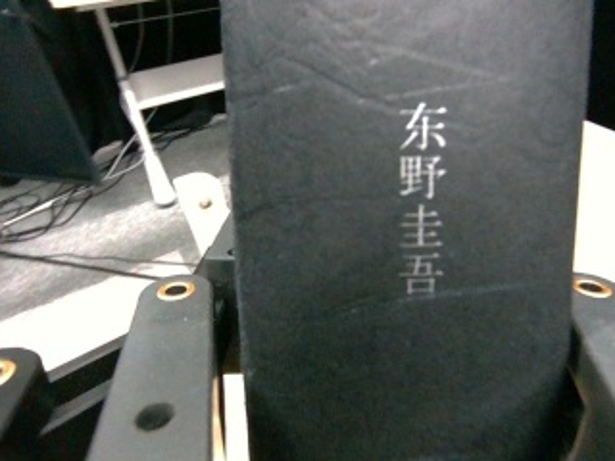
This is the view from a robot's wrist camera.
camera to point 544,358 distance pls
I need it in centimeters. 6.2 cm
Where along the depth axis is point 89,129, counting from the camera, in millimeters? 1717 mm
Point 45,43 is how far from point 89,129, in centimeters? 44.5 cm
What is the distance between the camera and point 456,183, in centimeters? 5.8 cm
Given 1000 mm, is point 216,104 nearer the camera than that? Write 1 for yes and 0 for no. 0
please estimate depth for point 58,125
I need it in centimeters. 142.6 cm
